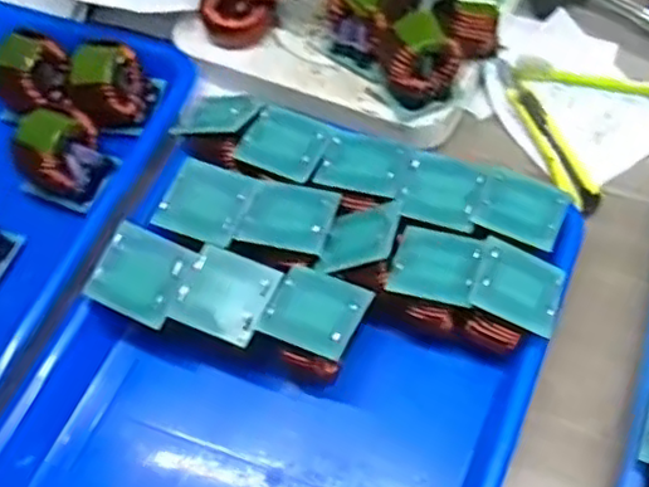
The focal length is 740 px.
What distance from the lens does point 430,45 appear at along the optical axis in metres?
0.45

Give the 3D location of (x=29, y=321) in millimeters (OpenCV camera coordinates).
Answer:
(-157, 46, 435)

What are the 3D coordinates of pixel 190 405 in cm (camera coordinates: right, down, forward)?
(-8.0, 10.1, 46.4)

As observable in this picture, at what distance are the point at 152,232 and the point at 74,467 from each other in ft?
0.45

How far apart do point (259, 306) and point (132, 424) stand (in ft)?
0.37

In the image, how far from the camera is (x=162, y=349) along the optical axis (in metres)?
0.46

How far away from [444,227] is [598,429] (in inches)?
5.68

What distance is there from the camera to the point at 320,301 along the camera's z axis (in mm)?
393

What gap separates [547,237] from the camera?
396 millimetres

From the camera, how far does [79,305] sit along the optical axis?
435 millimetres

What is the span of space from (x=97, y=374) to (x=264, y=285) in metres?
0.11

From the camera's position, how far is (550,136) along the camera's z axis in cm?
49.3

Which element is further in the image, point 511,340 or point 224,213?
point 224,213

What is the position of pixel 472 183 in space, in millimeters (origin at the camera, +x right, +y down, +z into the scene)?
(85, -33, 421)

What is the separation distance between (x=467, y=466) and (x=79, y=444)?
0.21 meters

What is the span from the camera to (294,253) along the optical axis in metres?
0.42

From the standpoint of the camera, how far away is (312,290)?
1.306 feet

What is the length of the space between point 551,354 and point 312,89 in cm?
22.9

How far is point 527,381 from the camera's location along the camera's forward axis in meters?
0.37
